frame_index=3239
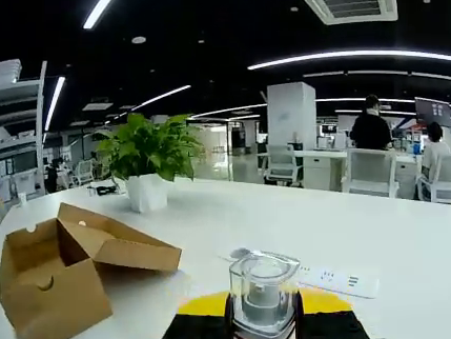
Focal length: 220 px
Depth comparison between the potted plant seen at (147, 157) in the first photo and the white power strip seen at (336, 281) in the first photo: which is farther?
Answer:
the potted plant
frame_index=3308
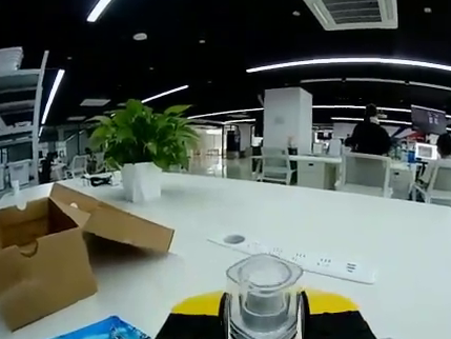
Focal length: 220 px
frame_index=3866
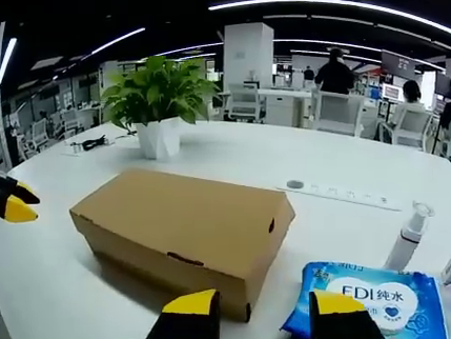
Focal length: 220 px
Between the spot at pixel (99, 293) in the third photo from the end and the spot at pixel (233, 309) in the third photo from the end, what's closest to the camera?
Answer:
the spot at pixel (233, 309) in the third photo from the end
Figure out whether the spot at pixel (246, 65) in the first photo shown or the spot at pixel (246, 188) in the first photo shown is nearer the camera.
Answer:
the spot at pixel (246, 188) in the first photo shown
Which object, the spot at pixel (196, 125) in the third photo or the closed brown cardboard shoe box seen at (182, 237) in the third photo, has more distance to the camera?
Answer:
the spot at pixel (196, 125) in the third photo
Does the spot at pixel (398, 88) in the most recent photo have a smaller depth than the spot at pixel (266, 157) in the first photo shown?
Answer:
yes
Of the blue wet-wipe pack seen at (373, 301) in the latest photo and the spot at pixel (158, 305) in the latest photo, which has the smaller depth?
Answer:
the blue wet-wipe pack seen at (373, 301) in the latest photo
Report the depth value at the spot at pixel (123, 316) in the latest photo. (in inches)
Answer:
8.5 inches
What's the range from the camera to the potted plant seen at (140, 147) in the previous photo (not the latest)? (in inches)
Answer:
26.3 inches
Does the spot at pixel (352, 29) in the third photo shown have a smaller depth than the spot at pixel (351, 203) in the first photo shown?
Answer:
no
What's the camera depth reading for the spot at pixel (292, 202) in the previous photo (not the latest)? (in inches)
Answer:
25.5 inches
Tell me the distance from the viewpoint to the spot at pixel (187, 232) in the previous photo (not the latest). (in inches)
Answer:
17.4 inches
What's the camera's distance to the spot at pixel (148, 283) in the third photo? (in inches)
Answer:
10.4 inches
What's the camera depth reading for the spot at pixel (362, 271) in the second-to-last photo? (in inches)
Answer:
9.7 inches
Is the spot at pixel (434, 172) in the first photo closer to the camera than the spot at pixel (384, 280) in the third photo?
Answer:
no
